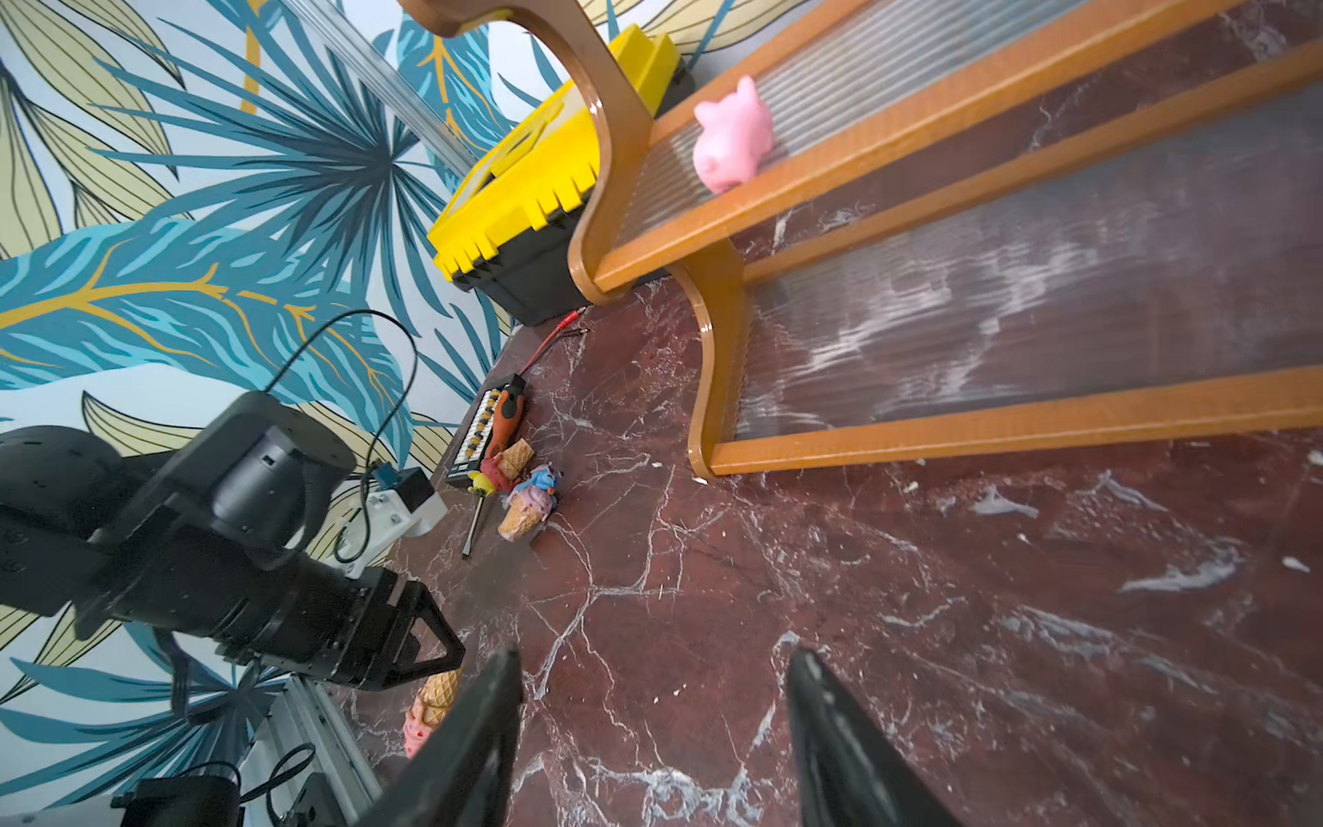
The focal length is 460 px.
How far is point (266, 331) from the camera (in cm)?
60.5
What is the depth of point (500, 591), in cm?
43.5
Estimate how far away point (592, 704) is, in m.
0.31
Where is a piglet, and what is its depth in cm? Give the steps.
Location: (737, 139)
Edge pixels: (693, 159), (771, 114)
Size in the image = √((771 − 693)² + (159 − 114)²) = 90 px
Real size ≈ 3.9 cm
Distance from the camera = focal length × real size / size in the image = 460 × 3.9 / 90 = 19.9 cm
